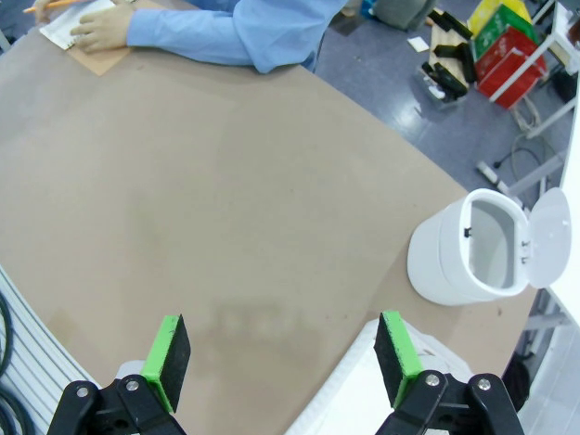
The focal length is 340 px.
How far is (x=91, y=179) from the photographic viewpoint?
453mm

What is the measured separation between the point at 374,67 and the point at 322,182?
158.7 centimetres

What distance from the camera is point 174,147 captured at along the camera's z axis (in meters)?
0.487

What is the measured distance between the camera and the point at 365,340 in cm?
43.2

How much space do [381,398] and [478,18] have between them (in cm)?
280.9

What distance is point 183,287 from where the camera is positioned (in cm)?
42.8

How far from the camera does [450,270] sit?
371 mm

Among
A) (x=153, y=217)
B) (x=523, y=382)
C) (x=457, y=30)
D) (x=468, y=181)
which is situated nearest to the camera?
(x=153, y=217)

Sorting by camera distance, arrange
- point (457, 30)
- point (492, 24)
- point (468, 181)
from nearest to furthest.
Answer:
point (468, 181) < point (492, 24) < point (457, 30)

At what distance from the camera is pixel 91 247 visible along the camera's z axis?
42.4cm

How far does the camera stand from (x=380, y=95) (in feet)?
5.649

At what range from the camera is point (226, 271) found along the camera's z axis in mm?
443

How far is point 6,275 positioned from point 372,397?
0.605 metres

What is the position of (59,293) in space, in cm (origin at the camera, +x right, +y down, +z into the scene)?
(-33.1, 10.7, 39.6)

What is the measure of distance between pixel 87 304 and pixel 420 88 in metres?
1.960

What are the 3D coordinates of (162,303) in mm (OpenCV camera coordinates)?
(-170, 114, 418)

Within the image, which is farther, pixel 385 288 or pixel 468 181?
pixel 468 181

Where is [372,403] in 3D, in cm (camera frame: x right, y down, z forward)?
(11.5, 25.9, 40.9)

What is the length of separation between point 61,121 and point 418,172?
0.621 metres

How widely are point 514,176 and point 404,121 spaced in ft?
2.631

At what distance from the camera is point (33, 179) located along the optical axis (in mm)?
437

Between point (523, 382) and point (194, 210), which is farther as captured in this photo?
point (523, 382)

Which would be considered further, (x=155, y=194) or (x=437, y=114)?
(x=437, y=114)
